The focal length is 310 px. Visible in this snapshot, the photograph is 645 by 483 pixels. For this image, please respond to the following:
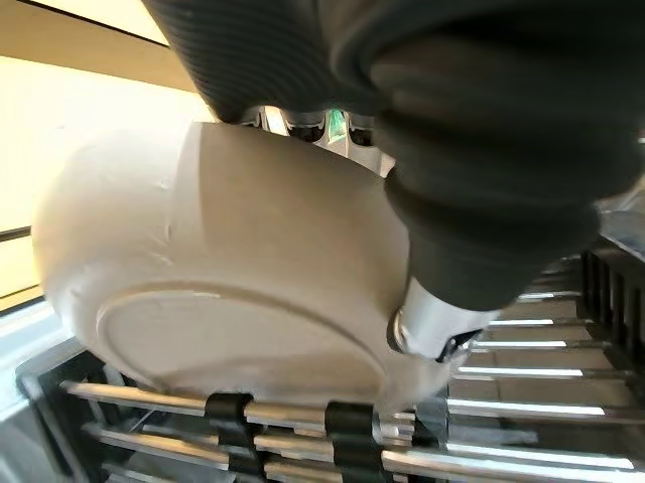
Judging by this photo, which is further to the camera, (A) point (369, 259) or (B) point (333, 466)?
(B) point (333, 466)

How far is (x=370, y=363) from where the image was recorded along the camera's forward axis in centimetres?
10.4

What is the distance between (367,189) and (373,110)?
0.090 feet

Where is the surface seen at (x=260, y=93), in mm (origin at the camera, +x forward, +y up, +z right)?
(79, 42, -17)

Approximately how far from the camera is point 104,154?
0.311 ft

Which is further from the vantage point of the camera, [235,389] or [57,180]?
[235,389]

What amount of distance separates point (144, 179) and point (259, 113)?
0.041 metres

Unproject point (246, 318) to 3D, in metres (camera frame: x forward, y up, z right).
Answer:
(0.098, -0.018, -0.026)

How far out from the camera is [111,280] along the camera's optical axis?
0.098m

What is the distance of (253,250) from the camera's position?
89mm

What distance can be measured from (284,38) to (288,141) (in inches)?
1.54

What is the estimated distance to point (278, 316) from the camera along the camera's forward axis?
0.311 feet

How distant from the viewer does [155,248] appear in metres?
0.091

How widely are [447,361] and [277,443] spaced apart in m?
0.083

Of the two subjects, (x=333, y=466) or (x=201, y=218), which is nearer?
(x=201, y=218)

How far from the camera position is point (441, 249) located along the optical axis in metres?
0.062

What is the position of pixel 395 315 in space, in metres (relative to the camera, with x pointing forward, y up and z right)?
(0.096, -0.017, 0.020)

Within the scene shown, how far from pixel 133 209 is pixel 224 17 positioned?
5.9 centimetres

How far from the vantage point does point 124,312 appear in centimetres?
10.7

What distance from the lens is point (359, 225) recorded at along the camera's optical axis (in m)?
0.094

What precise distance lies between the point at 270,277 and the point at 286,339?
0.086 ft
